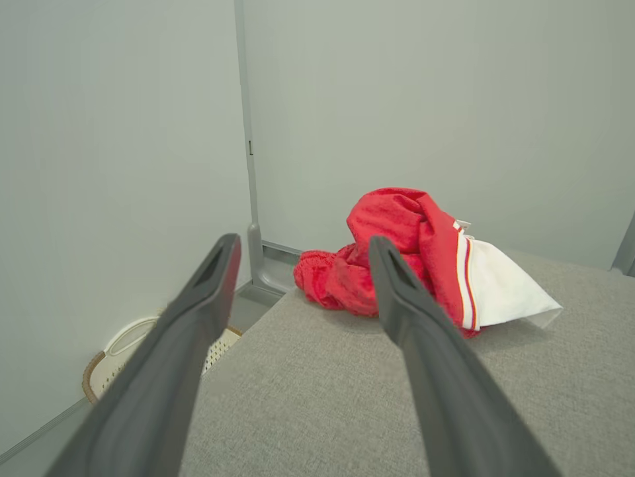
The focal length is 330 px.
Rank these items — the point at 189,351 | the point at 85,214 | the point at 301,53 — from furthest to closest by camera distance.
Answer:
the point at 301,53 > the point at 85,214 > the point at 189,351

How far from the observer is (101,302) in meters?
0.541

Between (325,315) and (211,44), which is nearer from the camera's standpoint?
(325,315)

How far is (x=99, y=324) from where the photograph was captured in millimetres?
547

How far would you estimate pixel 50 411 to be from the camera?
1.652 ft

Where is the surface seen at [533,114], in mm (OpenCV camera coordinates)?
(442, -255, 674)

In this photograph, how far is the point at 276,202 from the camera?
1.051 meters

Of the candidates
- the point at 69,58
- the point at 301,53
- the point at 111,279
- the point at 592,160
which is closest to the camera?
the point at 69,58

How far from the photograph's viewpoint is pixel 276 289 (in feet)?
2.841

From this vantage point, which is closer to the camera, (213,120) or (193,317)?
(193,317)

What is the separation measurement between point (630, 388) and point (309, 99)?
826 mm

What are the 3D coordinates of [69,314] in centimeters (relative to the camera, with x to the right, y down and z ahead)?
(-40.7, 12.5, 49.7)

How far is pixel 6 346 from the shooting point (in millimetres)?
426

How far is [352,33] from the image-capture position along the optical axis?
0.757m

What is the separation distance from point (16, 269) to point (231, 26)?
0.595 meters

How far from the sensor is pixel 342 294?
33.1cm

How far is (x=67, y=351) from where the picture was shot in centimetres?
50.8

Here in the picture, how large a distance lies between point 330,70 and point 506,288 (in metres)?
0.703

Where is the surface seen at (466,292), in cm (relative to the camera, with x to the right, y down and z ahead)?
(13.5, 4.9, 30.4)

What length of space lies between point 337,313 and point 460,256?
0.461 feet

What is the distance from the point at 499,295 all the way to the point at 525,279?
3.3cm

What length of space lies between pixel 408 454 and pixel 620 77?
0.757 meters

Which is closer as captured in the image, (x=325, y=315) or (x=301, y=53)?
(x=325, y=315)
